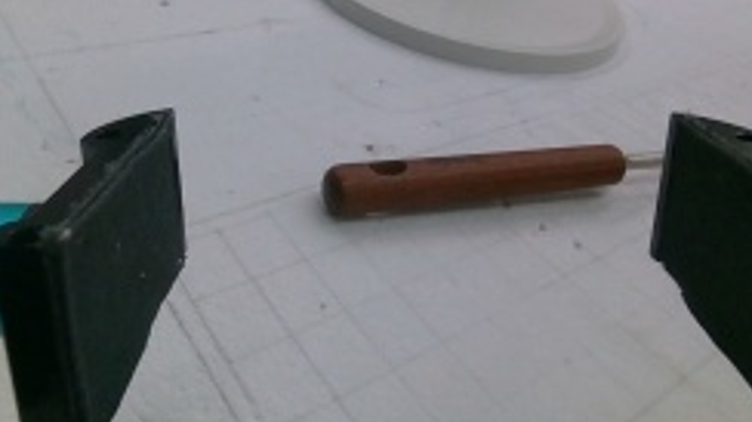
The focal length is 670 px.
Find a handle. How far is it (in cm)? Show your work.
Pixel: (473, 180)
Edge pixels: (489, 153), (494, 205)
Size in the image = √((494 − 489)² + (205 − 153)²) = 52 px
True size ≈ 2.0 cm
Distance = focal length × true size / size in the image = 670 × 2.0 / 52 = 25.8 cm
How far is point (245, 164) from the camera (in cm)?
25.7
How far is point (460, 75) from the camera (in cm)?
35.0
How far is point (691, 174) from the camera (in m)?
0.094
